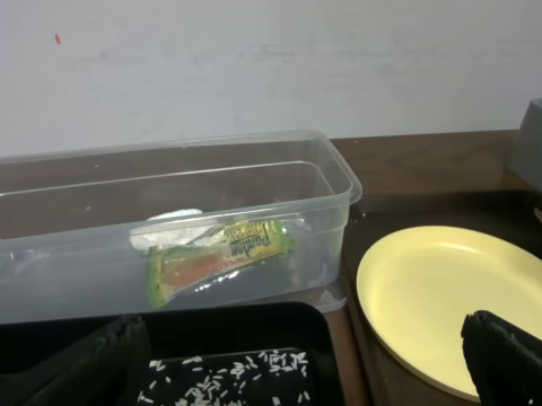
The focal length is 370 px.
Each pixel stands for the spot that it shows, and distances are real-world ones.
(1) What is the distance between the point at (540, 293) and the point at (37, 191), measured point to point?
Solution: 457 millimeters
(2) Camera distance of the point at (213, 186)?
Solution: 376 millimeters
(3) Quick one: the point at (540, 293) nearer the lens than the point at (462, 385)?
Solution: no
